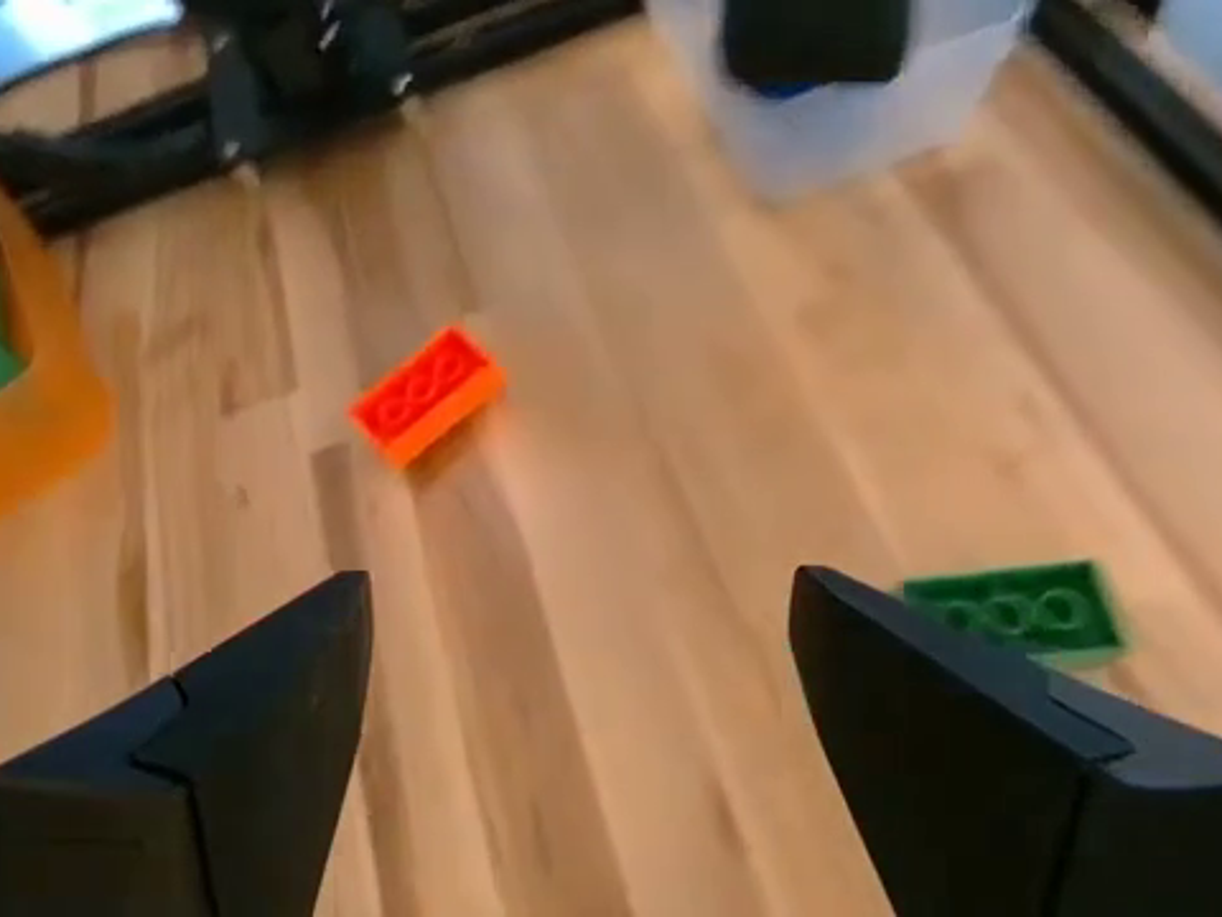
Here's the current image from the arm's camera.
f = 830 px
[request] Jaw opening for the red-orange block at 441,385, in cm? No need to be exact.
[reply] 4
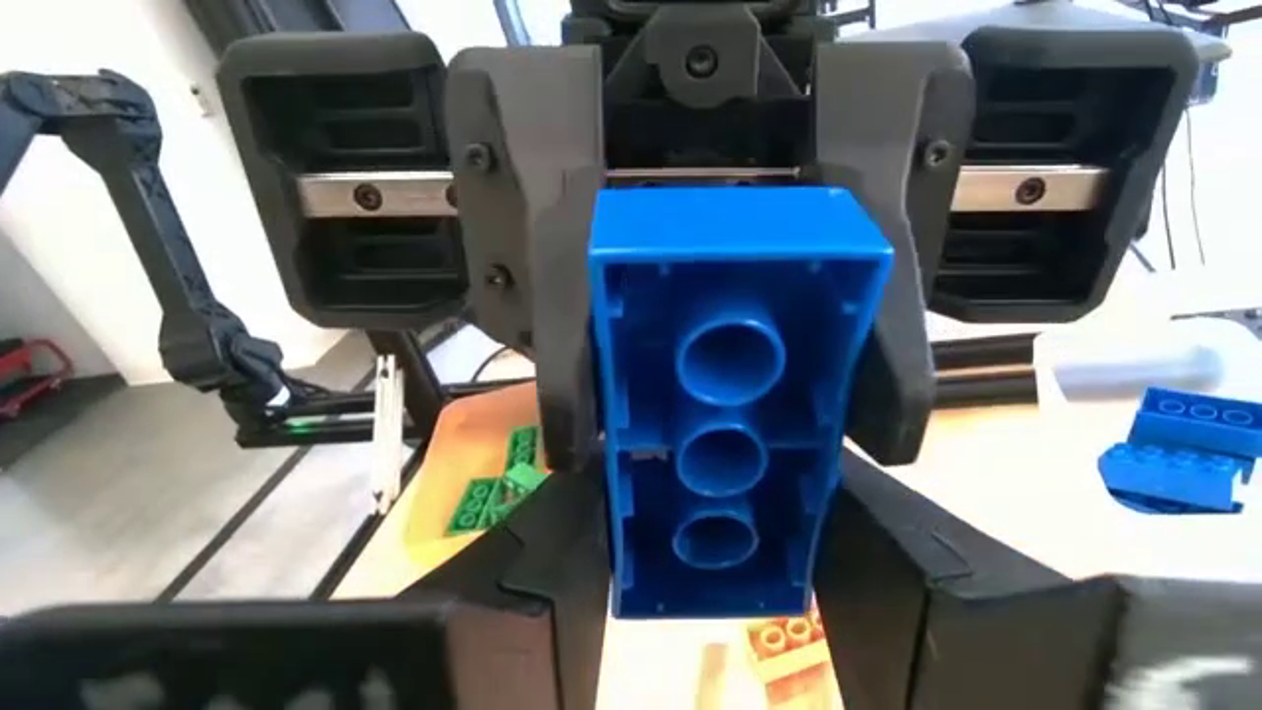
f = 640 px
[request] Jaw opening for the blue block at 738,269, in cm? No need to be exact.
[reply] 3
